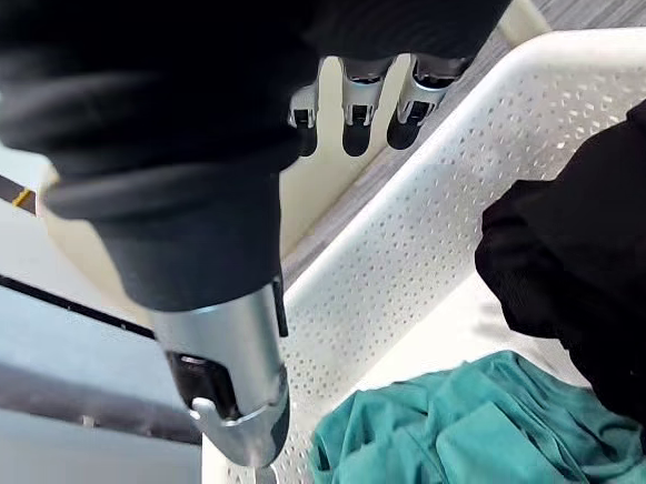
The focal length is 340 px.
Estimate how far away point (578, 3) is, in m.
0.216
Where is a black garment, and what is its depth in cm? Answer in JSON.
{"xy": [597, 248], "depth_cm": 15.8}
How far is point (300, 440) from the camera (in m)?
0.267
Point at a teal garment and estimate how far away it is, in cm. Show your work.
Pixel: (437, 414)
Edges: (325, 417), (625, 417)
Size in pixels = 625 - 325 = 300 px
True size: about 18.4 cm
Depth = focal length * true size / size in pixels = 340 * 18.4 / 300 = 20.9 cm
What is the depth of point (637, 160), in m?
0.156
